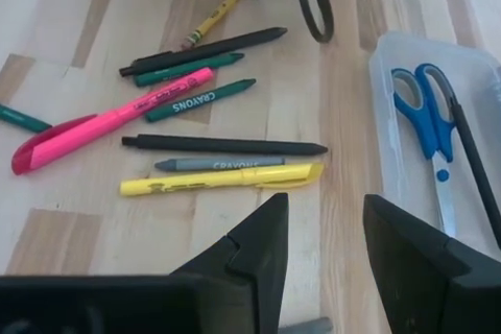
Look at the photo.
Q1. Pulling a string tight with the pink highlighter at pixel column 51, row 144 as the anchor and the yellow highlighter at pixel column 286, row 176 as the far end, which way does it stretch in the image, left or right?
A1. right

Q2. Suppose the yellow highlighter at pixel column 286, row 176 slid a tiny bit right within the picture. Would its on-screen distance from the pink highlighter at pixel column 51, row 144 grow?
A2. yes

